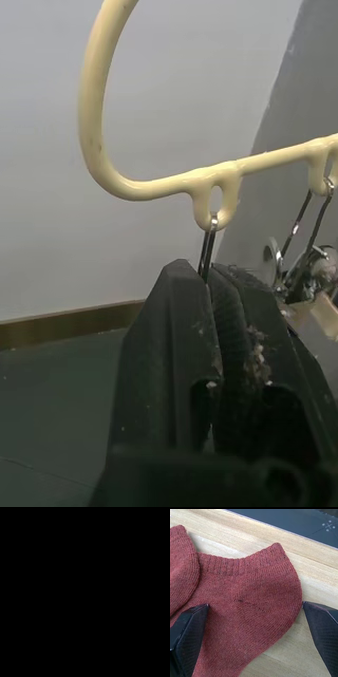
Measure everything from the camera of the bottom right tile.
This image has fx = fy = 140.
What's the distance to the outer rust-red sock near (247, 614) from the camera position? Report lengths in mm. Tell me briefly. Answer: It's 101mm away.
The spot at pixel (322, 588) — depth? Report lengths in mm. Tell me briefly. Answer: 115mm, roughly.
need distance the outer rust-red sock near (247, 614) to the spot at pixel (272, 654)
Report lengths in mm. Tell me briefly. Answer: Straight line: 36mm.
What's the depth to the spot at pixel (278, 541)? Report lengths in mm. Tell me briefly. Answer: Around 121mm.
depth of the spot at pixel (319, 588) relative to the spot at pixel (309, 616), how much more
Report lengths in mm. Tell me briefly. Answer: That's about 22mm.
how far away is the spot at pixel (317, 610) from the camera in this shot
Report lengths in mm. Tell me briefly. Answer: Approximately 86mm.
